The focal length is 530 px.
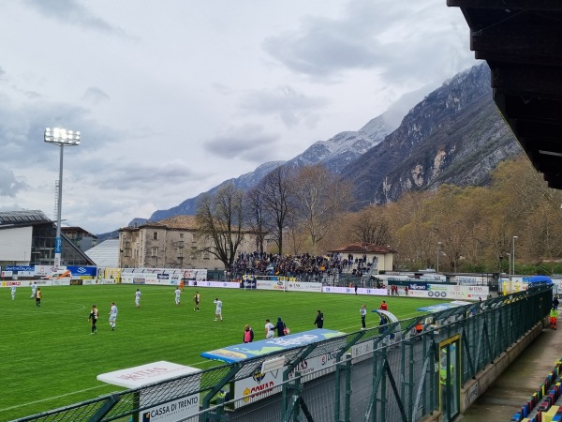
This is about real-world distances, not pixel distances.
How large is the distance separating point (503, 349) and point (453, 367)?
6956 mm

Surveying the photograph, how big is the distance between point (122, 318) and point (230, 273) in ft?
140

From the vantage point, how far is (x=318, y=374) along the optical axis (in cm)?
838

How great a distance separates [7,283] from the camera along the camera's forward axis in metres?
61.4

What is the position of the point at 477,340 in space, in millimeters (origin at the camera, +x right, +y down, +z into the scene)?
(5686, 3759, 15328)

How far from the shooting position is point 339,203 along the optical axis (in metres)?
79.1

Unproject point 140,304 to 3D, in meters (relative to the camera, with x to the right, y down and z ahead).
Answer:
(-11.51, 7.66, 43.47)

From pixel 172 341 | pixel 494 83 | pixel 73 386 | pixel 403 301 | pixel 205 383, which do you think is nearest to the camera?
pixel 205 383

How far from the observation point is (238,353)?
519 inches

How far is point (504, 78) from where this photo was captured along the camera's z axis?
31.7ft

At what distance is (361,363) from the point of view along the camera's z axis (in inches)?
358

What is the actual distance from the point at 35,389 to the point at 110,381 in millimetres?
8236

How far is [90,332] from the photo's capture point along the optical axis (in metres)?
28.0

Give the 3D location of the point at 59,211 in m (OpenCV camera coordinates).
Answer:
(-27.72, 0.06, 66.19)

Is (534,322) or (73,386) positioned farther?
(534,322)

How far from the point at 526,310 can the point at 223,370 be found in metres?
16.2

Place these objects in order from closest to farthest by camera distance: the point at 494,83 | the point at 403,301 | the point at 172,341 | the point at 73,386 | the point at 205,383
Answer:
the point at 205,383 → the point at 494,83 → the point at 73,386 → the point at 172,341 → the point at 403,301

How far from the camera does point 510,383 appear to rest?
16.9 meters

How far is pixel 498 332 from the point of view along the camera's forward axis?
1806 cm

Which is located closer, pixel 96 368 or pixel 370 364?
pixel 370 364

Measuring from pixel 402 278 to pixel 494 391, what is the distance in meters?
53.7

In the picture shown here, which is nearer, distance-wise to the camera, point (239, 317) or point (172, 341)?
point (172, 341)

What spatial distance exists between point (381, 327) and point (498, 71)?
5710 mm
